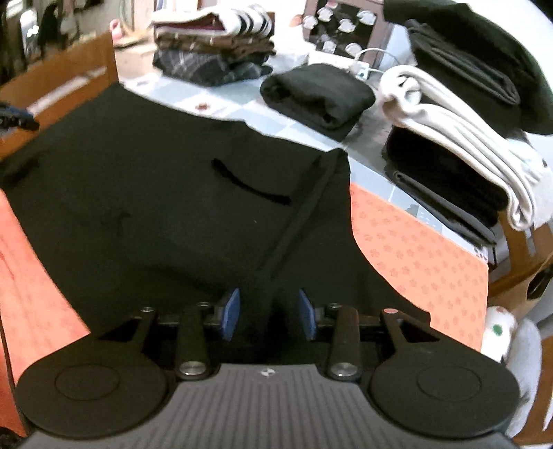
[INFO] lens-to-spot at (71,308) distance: 18.2 centimeters
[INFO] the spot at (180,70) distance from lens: 43.9 centimeters
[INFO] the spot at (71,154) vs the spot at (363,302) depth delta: 6.1 centimeters
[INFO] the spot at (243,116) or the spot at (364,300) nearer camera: the spot at (364,300)
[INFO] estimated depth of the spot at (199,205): 26.5 centimeters
